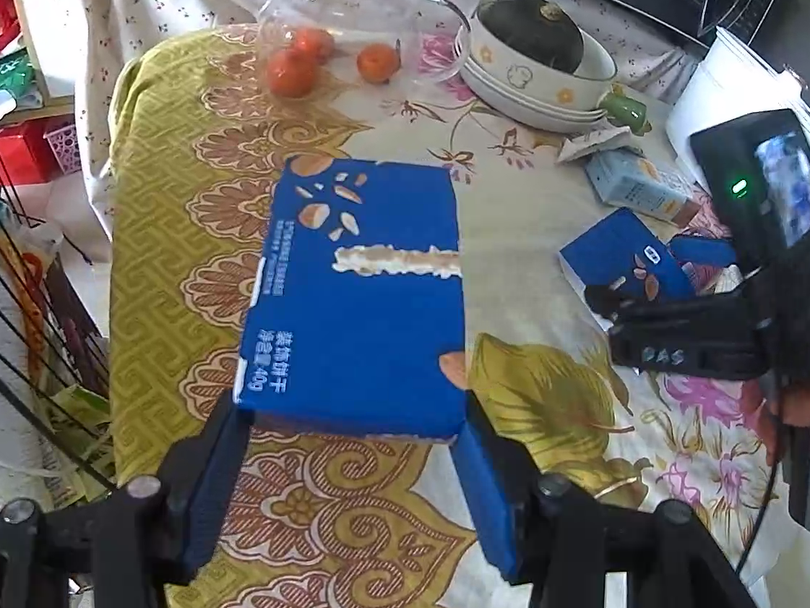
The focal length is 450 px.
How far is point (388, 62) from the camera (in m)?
0.354
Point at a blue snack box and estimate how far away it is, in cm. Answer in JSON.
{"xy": [355, 308], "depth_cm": 11.5}
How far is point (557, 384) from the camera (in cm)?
24.0
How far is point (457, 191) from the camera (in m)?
0.312
